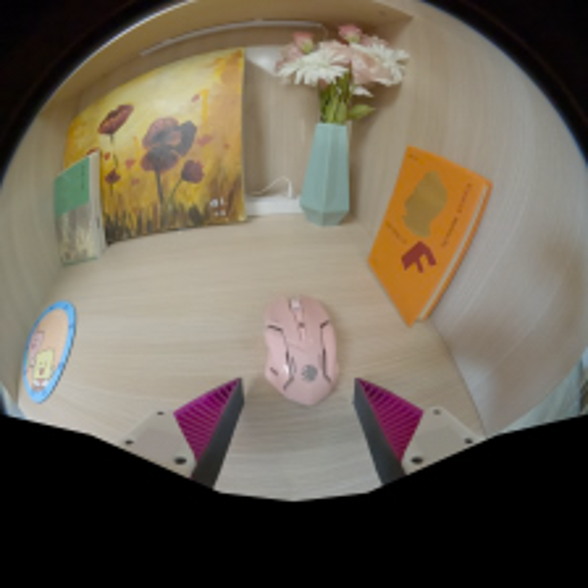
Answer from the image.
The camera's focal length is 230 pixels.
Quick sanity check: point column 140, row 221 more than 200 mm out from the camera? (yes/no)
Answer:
yes
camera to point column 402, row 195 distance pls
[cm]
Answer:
24.3 cm
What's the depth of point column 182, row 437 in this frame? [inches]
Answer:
3.1 in
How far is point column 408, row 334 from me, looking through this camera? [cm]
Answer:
24.7 cm
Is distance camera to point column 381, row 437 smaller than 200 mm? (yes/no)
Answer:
yes
